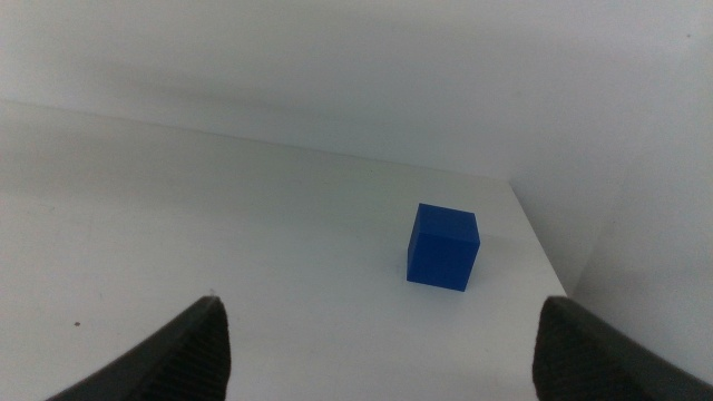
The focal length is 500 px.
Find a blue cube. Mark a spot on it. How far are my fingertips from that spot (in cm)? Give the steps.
Where the fingertips would meet: at (384, 333), depth ≈ 11.9 cm
Blue cube: at (443, 244), depth ≈ 39.5 cm
Forward = object depth − fingertip depth = 39.5 − 11.9 = 27.6 cm
Right of the fingertips ≈ 6.2 cm
Down from the fingertips ≈ 0.4 cm
Straight-line distance = √(forward² + right² + down²) = √(27.6² + 6.2² + 0.4²) = 28.3 cm
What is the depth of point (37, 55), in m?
0.600
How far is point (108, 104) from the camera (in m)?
0.627
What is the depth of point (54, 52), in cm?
59.8
